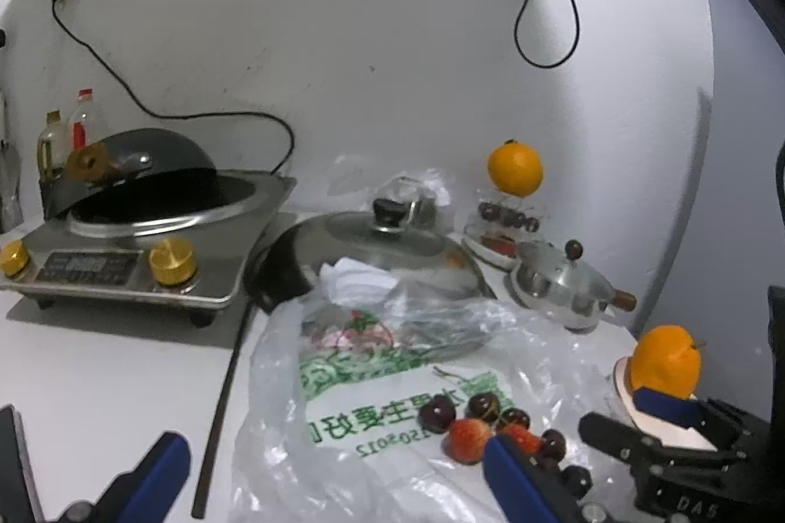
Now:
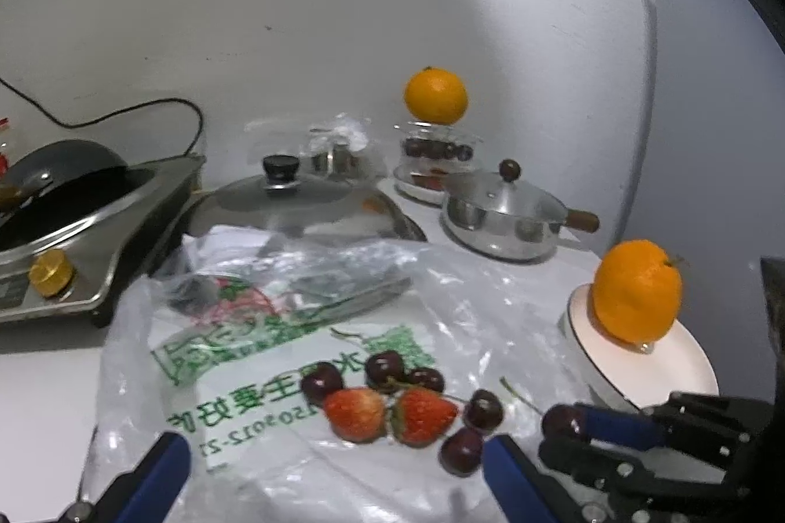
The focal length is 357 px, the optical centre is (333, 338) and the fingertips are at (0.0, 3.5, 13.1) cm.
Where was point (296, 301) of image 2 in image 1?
[412, 340]
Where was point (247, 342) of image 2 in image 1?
[365, 369]
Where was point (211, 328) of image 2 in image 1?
[331, 351]
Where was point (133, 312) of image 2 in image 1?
[290, 329]
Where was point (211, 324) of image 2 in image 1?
[332, 348]
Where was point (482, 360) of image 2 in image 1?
[554, 407]
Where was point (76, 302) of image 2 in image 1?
[201, 298]
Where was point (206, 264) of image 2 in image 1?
[341, 295]
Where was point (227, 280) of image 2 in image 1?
[359, 313]
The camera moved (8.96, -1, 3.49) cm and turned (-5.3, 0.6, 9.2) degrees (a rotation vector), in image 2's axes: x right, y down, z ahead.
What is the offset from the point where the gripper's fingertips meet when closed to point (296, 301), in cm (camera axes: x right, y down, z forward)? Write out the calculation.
In image 1: (412, 340)
Lens distortion: small
Without the rotation = (412, 340) rotated by (5.3, -0.6, -9.2) degrees = (405, 295)
Parallax in x = 405 - 296 = 109 px
Pixels from centre = 405 - 333 = 72 px
Depth = (focal length × move right - pixels from centre × move ahead) / parallax = (357 × 8.96 - 72 × 3.49) / 109 = (3198.72 - 251.28) / 109 = 2947.44 / 109 = 27.0 cm
Right of the camera = (x - centre x) × depth / focal length = (296 - 333) × 27.0 / 357 = -2.8 cm
Down from the camera = (y - centre y) × depth / focal length = (301 - 338) × 27.0 / 357 = -2.8 cm
Offset = (right, down, depth) - fingertips = (-2.8, -2.8, 27.0) - (0.0, 3.5, 13.1) = (-2.8, -6.3, 13.9) cm
If I closed now, would that point be between the fingertips? no
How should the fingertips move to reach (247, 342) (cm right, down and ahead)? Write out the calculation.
In image 1: (365, 369)
Lens distortion: small
Without the rotation = (365, 369) rotated by (5.3, -0.6, -9.2) degrees = (363, 331)
Parallax in x = 363 - 247 = 116 px
Pixels from centre = 363 - 333 = 30 px
Depth = (focal length × move right - pixels from centre × move ahead) / parallax = (357 × 8.96 - 30 × 3.49) / 116 = (3198.72 - 104.7) / 116 = 3094.02 / 116 = 26.7 cm
Right of the camera ≈ -6.6 cm
Down from the camera ≈ 0.3 cm
Offset = (right, down, depth) - fingertips = (-6.6, 0.3, 26.7) - (0.0, 3.5, 13.1) = (-6.6, -3.2, 13.6) cm
If I closed now, would that point be between the fingertips? no
